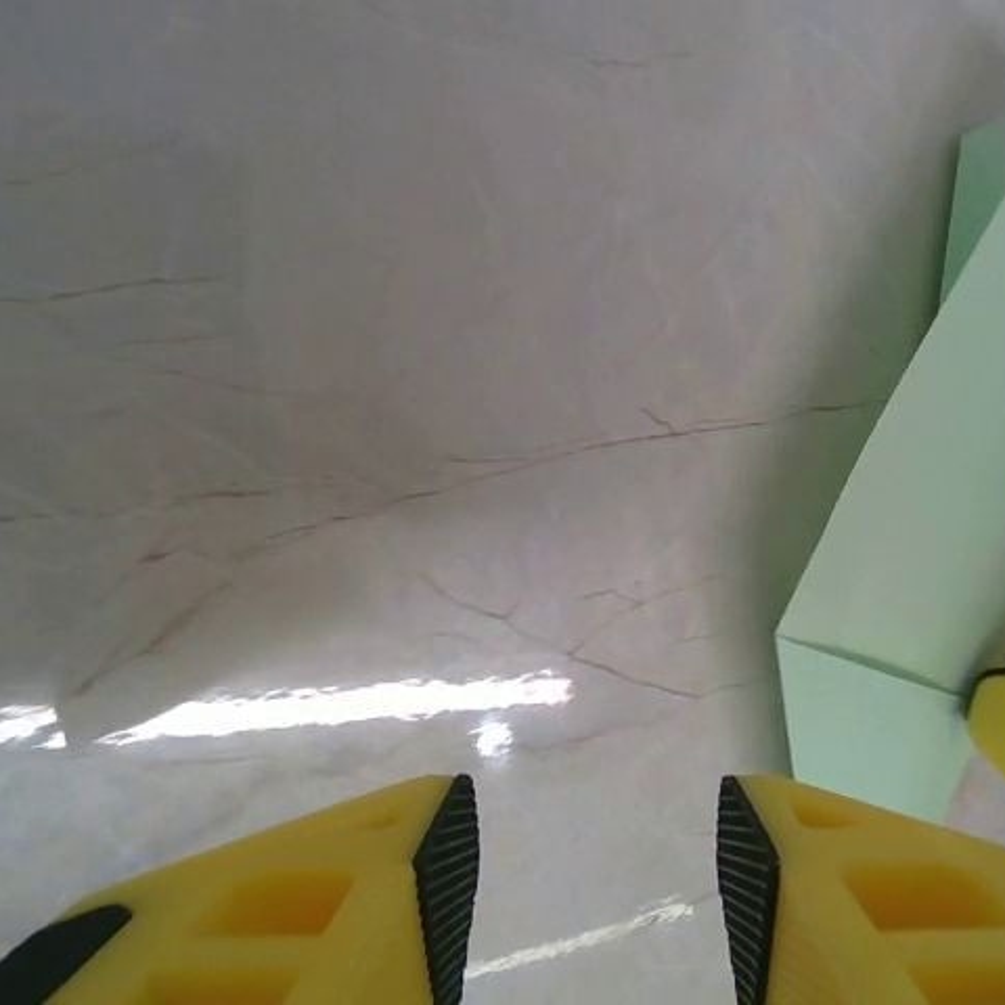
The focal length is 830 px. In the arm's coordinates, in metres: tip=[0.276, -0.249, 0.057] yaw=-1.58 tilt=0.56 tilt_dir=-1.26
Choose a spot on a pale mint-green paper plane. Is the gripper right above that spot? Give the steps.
Pale mint-green paper plane: pixel (966, 486)
Going straight down, the gripper lands at: (460, 671)
Gap right in the image ≈ 0.104 m
Gap up in the image ≈ 0.017 m
Image right, in the arm's axes = (cos(yaw), sin(yaw)) = (cos(-1.58), sin(-1.58)) = (-0.009, -1.000)
Image up, in the arm's axes = (-sin(yaw), cos(yaw)) = (1.000, -0.009)
Move = gap right × image right + gap up × image up = 0.104 × (-0.009, -1.000) + 0.017 × (1.000, -0.009) = (0.016, -0.104) m
Target = tip + move = (0.276, -0.249) + (0.016, -0.104) = (0.292, -0.353) m
Distance to move = √(0.016² + (-0.104)²) = 0.105 m
Lined up (within 0.02 m)? 0.105 ≥ 0.02, so no
